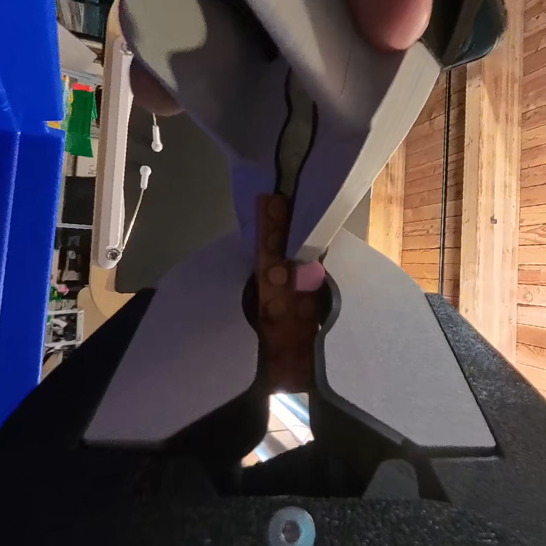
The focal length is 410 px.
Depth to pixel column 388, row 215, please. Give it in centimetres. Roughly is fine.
375 centimetres
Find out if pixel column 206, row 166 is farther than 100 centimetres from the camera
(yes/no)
no
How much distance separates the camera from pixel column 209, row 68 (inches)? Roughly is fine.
4 inches
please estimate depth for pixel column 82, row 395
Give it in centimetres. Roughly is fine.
7 centimetres
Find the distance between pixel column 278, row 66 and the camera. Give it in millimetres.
116 millimetres
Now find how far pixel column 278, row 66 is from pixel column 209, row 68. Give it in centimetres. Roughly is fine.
2 centimetres
